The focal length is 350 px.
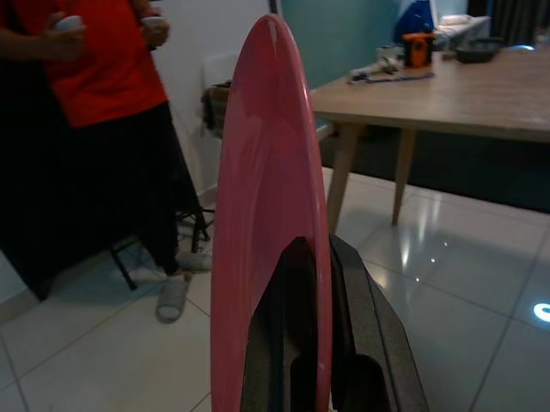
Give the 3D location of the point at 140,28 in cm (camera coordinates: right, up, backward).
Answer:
(-36.2, 46.5, -96.3)

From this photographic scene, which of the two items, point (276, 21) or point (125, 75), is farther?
point (125, 75)

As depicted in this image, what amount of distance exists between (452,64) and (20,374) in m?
1.606

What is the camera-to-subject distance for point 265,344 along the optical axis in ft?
0.219

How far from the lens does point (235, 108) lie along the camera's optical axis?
0.171m

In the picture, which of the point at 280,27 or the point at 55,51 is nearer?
the point at 280,27

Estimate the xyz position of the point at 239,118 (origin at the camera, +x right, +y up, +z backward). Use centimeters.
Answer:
(-1.7, 4.0, -17.1)

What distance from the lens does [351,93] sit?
87.0 centimetres

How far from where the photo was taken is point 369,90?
0.866 metres

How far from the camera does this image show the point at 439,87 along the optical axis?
80.9cm

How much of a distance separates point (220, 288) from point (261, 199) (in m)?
0.062

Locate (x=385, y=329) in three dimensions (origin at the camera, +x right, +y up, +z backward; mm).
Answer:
(22, -25, -69)

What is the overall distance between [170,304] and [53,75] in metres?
0.774

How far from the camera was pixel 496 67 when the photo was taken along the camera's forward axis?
34.31 inches

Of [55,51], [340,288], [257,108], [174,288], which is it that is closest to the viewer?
[340,288]

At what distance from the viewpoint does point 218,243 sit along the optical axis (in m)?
0.202

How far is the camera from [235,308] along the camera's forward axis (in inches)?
7.10

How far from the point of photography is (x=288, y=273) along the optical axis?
78mm

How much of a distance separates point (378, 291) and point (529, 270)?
142.0 centimetres

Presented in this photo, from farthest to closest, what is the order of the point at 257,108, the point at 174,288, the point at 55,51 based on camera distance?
1. the point at 174,288
2. the point at 55,51
3. the point at 257,108

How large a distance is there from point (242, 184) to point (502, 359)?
3.508 ft

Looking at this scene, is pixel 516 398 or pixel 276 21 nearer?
pixel 276 21
